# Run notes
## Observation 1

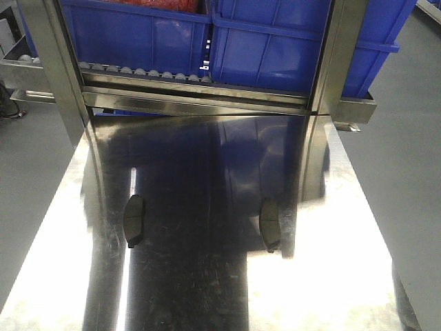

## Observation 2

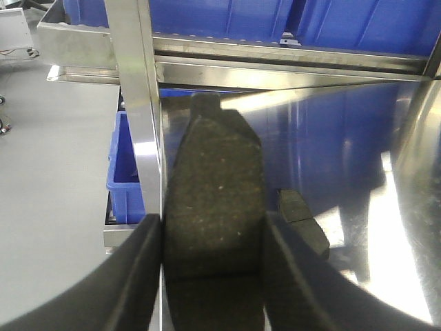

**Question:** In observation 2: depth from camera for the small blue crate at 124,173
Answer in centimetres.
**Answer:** 97.6 centimetres, roughly.

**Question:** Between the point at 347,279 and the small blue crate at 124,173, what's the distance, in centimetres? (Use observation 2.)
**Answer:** Around 93.9 centimetres, point to point.

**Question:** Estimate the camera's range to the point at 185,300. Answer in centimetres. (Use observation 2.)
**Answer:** Around 11.3 centimetres.

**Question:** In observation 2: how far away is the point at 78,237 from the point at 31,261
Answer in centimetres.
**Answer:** 17.1 centimetres or so.

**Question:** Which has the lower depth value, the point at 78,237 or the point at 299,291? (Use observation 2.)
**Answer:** The point at 299,291 is in front.

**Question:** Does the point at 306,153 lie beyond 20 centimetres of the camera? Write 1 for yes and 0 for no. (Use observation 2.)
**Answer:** 1

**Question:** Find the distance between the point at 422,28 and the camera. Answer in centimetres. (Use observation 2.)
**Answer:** Around 72.0 centimetres.

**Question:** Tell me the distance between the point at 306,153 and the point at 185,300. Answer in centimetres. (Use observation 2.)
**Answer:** Best guess: 42.6 centimetres.

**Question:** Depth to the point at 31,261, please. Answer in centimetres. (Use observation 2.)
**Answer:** That's 122.1 centimetres.

